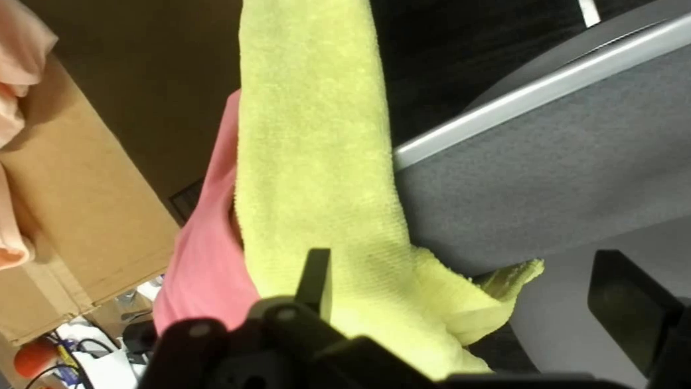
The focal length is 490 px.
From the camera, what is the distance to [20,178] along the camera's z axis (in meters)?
0.42

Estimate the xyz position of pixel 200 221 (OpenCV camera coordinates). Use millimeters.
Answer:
(-72, 14, 248)

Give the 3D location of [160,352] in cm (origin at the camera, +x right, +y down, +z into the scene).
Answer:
(-3.8, 3.2, 10.2)

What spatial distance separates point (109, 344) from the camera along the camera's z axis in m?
0.99

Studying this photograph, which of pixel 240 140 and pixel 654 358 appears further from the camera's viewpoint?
pixel 240 140

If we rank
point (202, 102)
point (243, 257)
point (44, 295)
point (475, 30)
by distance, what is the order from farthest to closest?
point (475, 30) → point (44, 295) → point (202, 102) → point (243, 257)

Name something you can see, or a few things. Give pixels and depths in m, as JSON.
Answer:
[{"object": "pink shirt", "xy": [206, 270], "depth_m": 0.235}, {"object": "green towel", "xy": [315, 123], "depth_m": 0.192}]

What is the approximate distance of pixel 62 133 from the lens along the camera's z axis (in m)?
0.38

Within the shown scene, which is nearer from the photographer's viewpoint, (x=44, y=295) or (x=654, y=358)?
(x=654, y=358)

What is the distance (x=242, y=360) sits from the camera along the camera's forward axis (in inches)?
4.35

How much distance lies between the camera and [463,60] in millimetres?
1234

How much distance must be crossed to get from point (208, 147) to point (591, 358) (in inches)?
25.70

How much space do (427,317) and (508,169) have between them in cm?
6.8

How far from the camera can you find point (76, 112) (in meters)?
0.36

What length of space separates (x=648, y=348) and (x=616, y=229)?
5.9cm

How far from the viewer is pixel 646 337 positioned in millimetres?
125

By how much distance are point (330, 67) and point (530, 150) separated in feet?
0.28

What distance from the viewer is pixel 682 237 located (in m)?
0.63
